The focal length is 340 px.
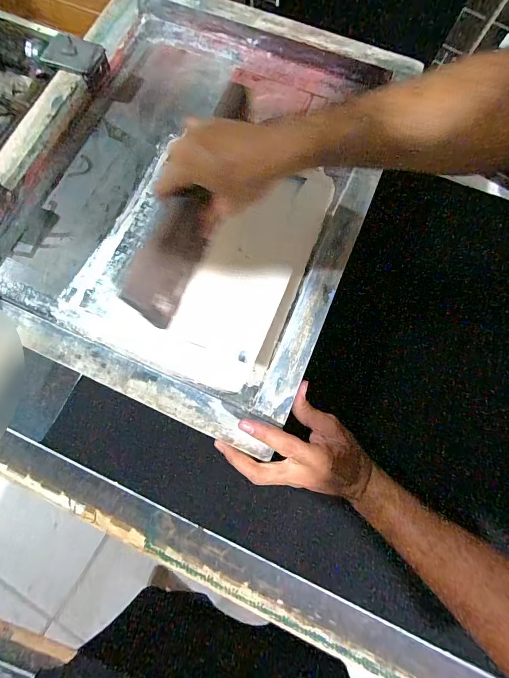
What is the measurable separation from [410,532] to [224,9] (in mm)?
704

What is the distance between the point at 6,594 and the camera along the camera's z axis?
1057mm

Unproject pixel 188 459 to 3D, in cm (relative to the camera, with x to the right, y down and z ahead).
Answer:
(-8.3, 14.6, 42.9)

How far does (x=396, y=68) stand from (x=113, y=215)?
446mm

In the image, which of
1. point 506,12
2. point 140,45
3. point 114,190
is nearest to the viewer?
point 114,190

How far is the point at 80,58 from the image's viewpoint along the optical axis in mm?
438

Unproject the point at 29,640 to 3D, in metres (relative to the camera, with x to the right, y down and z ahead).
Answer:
(-0.342, 0.454, 0.540)

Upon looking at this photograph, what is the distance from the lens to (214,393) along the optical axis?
389 millimetres

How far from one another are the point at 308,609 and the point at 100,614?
0.992 metres

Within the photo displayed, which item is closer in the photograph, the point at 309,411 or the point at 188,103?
the point at 309,411

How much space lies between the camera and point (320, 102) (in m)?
0.482

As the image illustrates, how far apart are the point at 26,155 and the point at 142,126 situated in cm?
15.9

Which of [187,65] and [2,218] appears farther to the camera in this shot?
[187,65]

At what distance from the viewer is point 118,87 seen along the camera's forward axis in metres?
0.472

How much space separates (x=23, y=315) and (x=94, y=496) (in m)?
0.221

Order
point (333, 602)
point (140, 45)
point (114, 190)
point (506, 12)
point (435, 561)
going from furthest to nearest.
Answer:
point (506, 12)
point (140, 45)
point (114, 190)
point (333, 602)
point (435, 561)

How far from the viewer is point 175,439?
435 mm

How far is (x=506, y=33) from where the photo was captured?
3.126 feet

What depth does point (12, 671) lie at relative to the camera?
537 millimetres

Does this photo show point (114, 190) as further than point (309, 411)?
Yes

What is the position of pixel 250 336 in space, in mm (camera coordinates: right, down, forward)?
(-5, -5, 409)

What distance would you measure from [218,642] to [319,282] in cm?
81.8

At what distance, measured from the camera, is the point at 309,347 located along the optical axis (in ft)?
1.214
